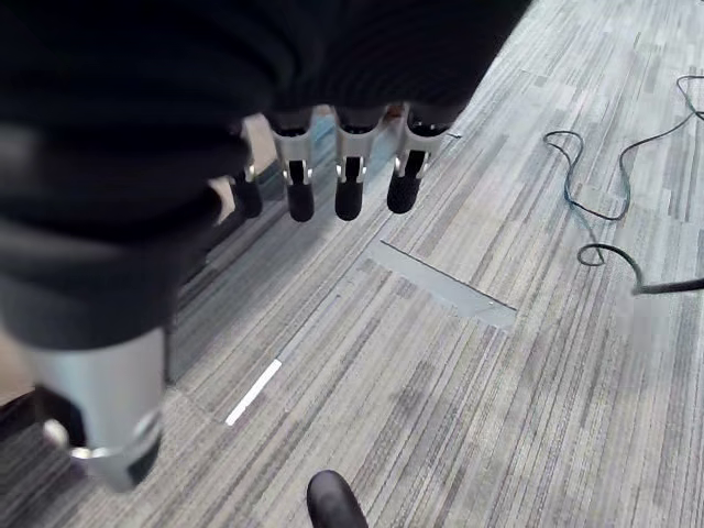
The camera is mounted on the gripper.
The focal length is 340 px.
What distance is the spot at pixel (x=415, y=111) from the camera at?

About 4.2 inches

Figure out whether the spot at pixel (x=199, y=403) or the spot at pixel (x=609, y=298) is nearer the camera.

The spot at pixel (x=199, y=403)

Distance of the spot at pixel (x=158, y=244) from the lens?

About 2.6 inches

